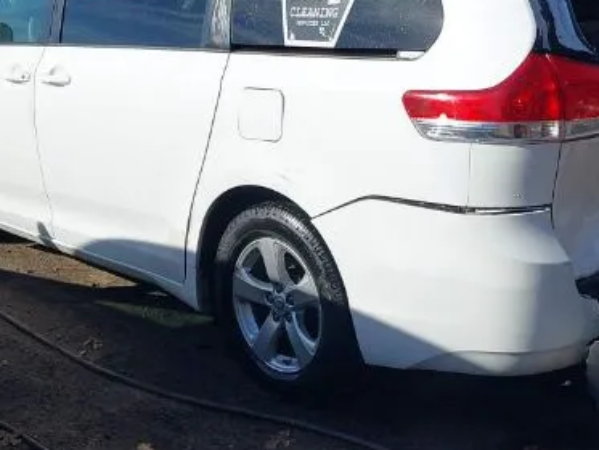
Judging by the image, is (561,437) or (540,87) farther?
(561,437)

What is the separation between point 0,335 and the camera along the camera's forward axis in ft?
16.6

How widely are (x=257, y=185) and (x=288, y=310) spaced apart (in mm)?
505

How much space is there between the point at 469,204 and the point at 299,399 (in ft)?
3.97

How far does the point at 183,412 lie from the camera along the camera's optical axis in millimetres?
4285

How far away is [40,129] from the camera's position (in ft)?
16.9

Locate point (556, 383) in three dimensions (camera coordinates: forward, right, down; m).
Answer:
(4.50, 1.05, 0.65)

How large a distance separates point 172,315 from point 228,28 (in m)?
1.59

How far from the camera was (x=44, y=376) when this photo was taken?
4595mm

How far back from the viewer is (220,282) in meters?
4.42

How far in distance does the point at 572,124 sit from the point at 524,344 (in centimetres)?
71

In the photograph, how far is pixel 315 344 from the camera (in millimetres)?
4116

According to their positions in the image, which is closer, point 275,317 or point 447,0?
point 447,0

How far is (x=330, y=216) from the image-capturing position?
3844 millimetres

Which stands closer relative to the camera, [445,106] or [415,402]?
[445,106]

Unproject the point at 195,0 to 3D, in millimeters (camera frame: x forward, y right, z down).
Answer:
(4472, -425, -913)

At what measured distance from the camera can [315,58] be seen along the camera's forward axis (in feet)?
12.9

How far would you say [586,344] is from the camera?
3.59 meters

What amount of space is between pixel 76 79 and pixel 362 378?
6.24ft

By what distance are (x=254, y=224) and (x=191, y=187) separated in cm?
36

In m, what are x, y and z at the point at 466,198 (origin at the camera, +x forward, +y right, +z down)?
(3.45, 0.53, -0.08)
